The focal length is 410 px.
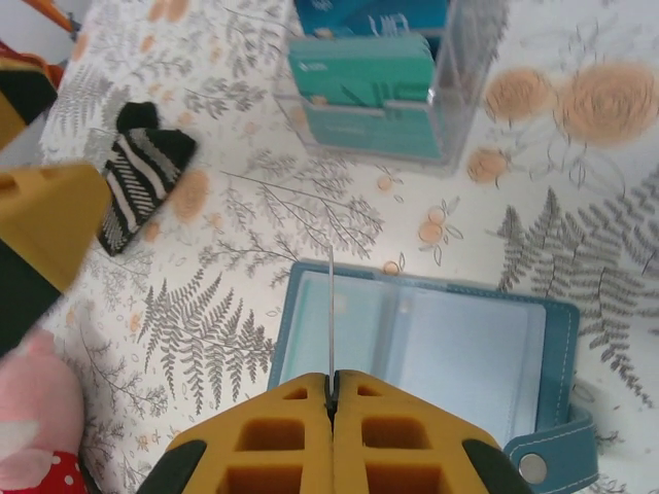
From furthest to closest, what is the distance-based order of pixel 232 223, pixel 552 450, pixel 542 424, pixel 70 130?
pixel 70 130 > pixel 232 223 > pixel 542 424 > pixel 552 450

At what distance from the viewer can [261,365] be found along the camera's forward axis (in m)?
0.265

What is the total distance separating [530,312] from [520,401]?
39mm

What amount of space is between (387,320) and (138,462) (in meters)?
0.242

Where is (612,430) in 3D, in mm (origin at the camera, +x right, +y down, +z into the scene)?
(113, 74, 161)

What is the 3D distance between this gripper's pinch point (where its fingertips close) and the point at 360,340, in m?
0.129

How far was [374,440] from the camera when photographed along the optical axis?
0.073m

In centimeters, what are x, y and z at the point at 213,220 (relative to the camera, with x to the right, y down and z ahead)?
(-9.2, -2.0, 32.0)

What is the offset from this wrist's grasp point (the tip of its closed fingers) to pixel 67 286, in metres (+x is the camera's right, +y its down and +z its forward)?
(-0.086, -0.021, 0.037)

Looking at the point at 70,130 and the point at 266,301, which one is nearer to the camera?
the point at 266,301

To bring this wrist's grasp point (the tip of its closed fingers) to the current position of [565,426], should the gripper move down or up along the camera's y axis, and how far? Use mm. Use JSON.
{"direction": "down", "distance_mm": 32}

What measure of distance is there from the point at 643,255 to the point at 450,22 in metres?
0.129

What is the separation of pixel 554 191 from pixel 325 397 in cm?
16.3

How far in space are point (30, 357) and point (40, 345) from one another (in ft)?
0.049

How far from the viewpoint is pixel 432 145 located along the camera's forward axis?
8.06 inches

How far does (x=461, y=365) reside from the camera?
191mm

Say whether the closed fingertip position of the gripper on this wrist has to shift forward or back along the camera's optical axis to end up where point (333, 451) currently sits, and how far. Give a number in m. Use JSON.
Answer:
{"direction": "back", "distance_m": 0.033}

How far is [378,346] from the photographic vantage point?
215 millimetres

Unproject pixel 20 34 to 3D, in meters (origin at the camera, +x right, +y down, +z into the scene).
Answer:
(-0.437, -0.298, 0.568)

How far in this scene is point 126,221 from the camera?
1.219 feet

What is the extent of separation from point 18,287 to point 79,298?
337 mm

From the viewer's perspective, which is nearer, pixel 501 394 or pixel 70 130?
pixel 501 394

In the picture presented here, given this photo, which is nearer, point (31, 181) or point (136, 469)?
point (31, 181)

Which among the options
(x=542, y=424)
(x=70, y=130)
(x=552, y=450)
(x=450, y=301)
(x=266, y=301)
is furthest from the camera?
(x=70, y=130)

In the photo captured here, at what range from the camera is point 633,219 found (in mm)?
170

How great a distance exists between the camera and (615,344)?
0.165m

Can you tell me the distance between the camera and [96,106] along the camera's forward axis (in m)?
0.476
